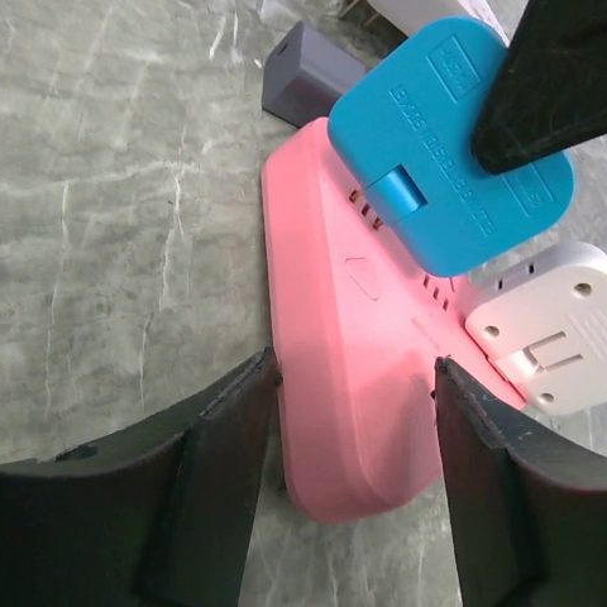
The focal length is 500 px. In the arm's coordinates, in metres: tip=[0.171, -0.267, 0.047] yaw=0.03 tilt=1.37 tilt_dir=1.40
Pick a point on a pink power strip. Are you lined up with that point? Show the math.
Pink power strip: at (364, 323)
Where the gripper would land if lowered straight down: (355, 365)
Offset right in the picture ~ -0.004 m
Offset up in the picture ~ 0.011 m
Picture right, in the arm's axes = (cos(yaw), sin(yaw)) = (cos(0.03), sin(0.03)) = (1.000, 0.030)
Picture up, in the arm's axes = (-sin(yaw), cos(yaw)) = (-0.030, 1.000)
Move = offset right * picture right + offset up * picture up = -0.004 * (1.000, 0.030) + 0.011 * (-0.030, 1.000) = (-0.004, 0.011) m
Goal = tip + move = (0.171, -0.267) + (-0.004, 0.011) = (0.167, -0.256) m
Distance to move = sqrt((-0.004)**2 + 0.011**2) = 0.012 m
Lined up (within 0.02 m)? 0.012 < 0.02, so yes
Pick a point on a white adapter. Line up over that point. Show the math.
White adapter: at (560, 325)
Where the gripper would land if lowered straight down: (355, 365)
Offset right in the picture ~ 0.068 m
Offset up in the picture ~ 0.022 m
Picture right, in the arm's axes = (cos(yaw), sin(yaw)) = (cos(0.03), sin(0.03)) = (1.000, 0.030)
Picture up, in the arm's axes = (-sin(yaw), cos(yaw)) = (-0.030, 1.000)
Move = offset right * picture right + offset up * picture up = 0.068 * (1.000, 0.030) + 0.022 * (-0.030, 1.000) = (0.067, 0.024) m
Goal = tip + move = (0.171, -0.267) + (0.067, 0.024) = (0.238, -0.243) m
Distance to move = sqrt(0.067**2 + 0.024**2) = 0.071 m
Already lined up (within 0.02 m)? 0.071 >= 0.02, so no
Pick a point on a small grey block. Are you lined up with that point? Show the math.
Small grey block: at (307, 72)
Where the gripper would land if lowered straight down: (355, 365)
Offset right in the picture ~ -0.022 m
Offset up in the picture ~ 0.109 m
Picture right, in the arm's axes = (cos(yaw), sin(yaw)) = (cos(0.03), sin(0.03)) = (1.000, 0.030)
Picture up, in the arm's axes = (-sin(yaw), cos(yaw)) = (-0.030, 1.000)
Move = offset right * picture right + offset up * picture up = -0.022 * (1.000, 0.030) + 0.109 * (-0.030, 1.000) = (-0.025, 0.108) m
Goal = tip + move = (0.171, -0.267) + (-0.025, 0.108) = (0.146, -0.159) m
Distance to move = sqrt((-0.025)**2 + 0.108**2) = 0.111 m
Lined up (within 0.02 m)? 0.111 >= 0.02, so no
